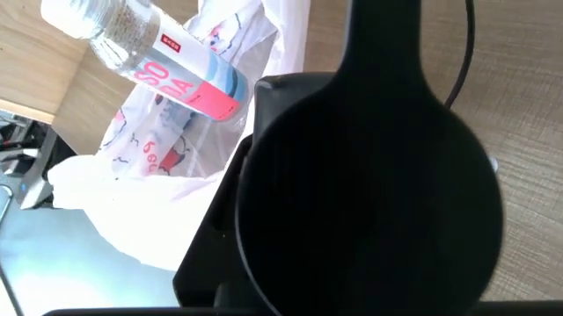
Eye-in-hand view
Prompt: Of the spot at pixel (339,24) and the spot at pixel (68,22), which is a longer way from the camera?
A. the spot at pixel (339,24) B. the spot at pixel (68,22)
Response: A

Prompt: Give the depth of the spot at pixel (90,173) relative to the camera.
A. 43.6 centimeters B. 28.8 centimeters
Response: B

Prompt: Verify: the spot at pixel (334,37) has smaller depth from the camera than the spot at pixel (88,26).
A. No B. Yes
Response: A

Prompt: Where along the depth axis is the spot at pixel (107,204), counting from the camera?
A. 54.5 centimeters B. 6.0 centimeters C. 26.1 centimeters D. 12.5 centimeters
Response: C

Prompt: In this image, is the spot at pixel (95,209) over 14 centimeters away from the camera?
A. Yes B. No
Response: A

